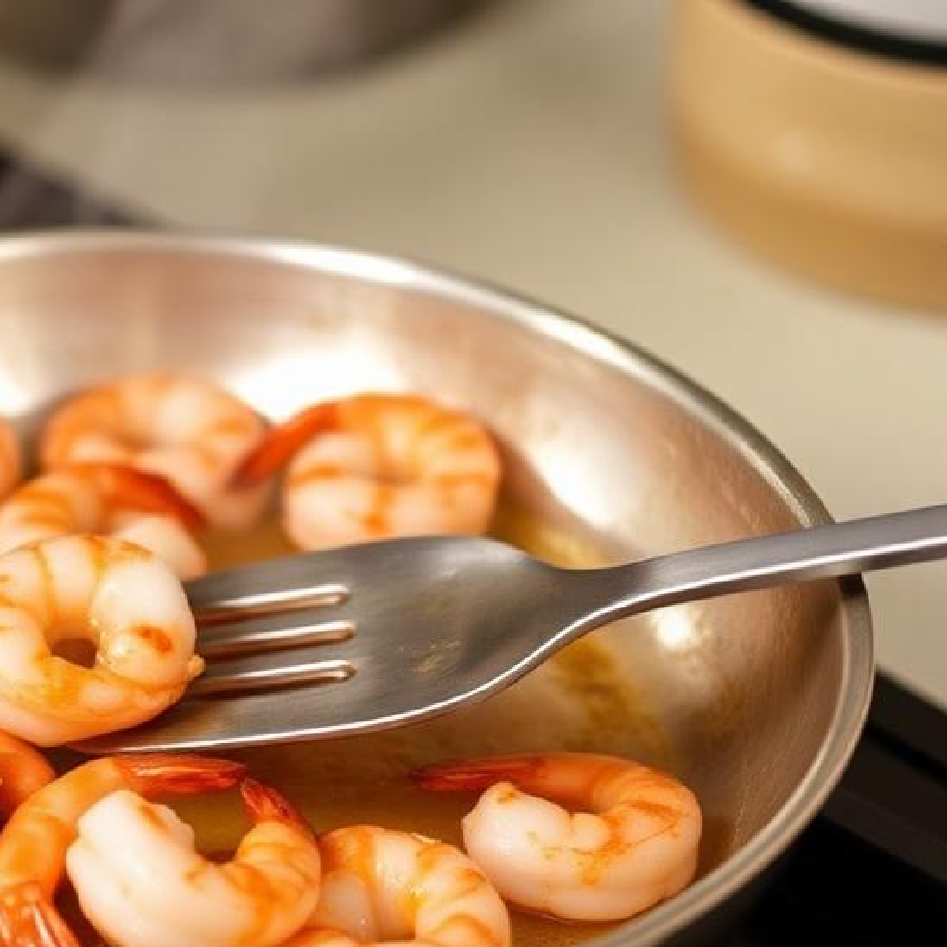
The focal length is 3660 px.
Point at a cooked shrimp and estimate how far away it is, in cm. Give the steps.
Position in the image: (578, 844)
Endpoints: (415, 778), (697, 859)
Span in pixels = √((697 - 415)² + (859 - 778)²) = 293 px
Actual span ≈ 5.3 cm
Distance from the camera = focal length · actual span / span in pixels = 3660 · 5.3 / 293 = 66.2 cm
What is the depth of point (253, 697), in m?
0.70
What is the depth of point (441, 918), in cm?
62.4
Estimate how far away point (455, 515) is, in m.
0.75
